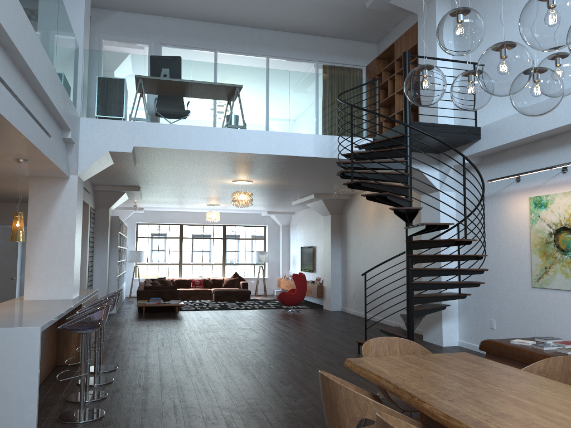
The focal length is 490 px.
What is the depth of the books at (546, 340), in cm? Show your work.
Opposite edges: (534, 340), (562, 340)
Real size ≈ 33.6 cm
Apparent size = 562 - 534 = 28 px
Distance from the camera = focal length × real size / apparent size = 490 × 33.6 / 28 = 588.0 cm
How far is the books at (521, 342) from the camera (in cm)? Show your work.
Opposite edges: (510, 340), (535, 343)
Real size ≈ 29.4 cm
Apparent size = √((535 - 510)² + (343 - 340)²) = 25 px
Distance from the camera = focal length × real size / apparent size = 490 × 29.4 / 25 = 576.2 cm
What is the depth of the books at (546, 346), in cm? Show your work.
Opposite edges: (532, 347), (564, 346)
Real size ≈ 35.4 cm
Apparent size = √((564 - 532)² + (347 - 346)²) = 32 px
Distance from the camera = focal length × real size / apparent size = 490 × 35.4 / 32 = 542.1 cm
